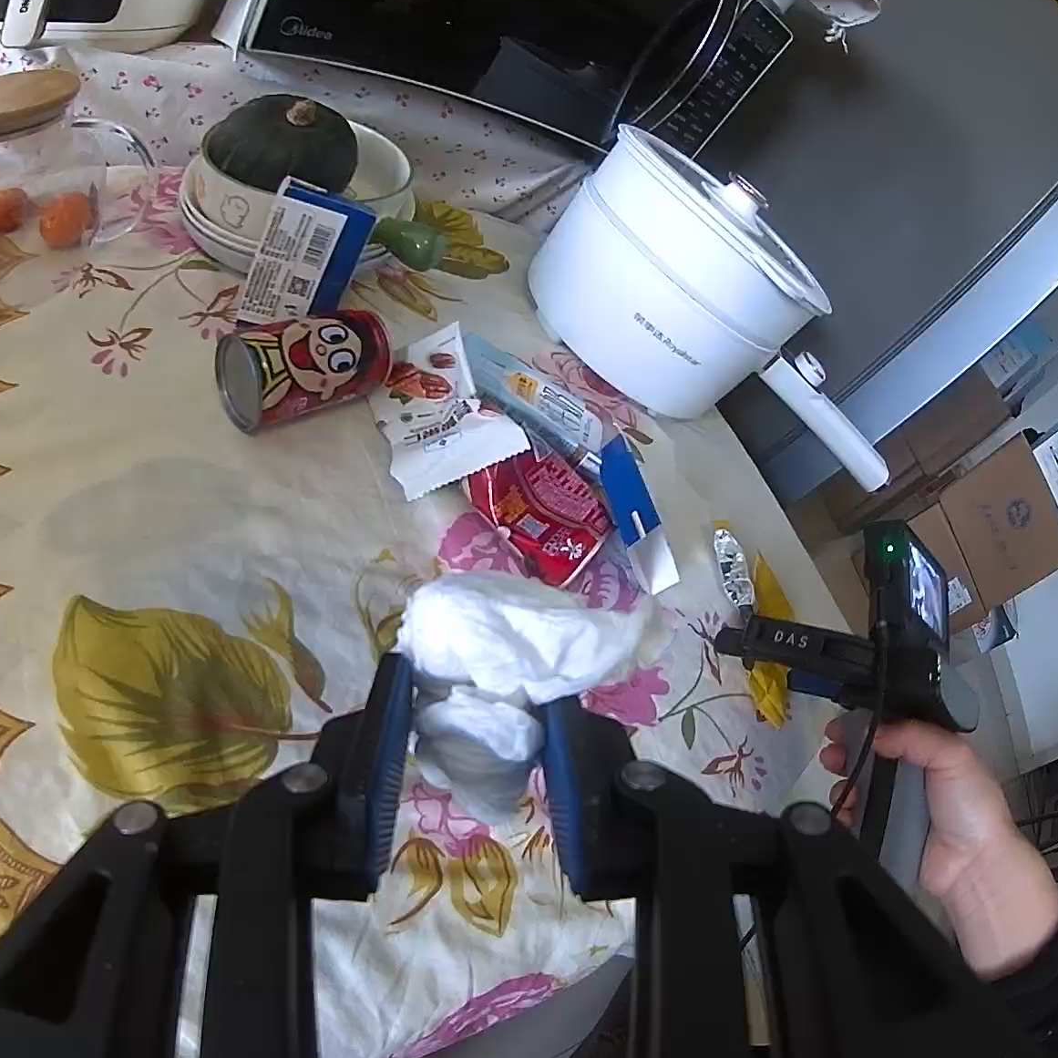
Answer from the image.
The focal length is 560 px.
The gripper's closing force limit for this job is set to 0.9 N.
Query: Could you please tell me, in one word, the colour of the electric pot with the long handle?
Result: White
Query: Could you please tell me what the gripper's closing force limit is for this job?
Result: 0.9 N
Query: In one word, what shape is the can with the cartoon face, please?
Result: Cylindrical
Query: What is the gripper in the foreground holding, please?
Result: Crumpled white tissue or cloth
Query: To pick up the red wrapper at pixel 542,504, how wide is it across?
Result: The true width of the red wrapper at pixel 542,504 is 7 cm.
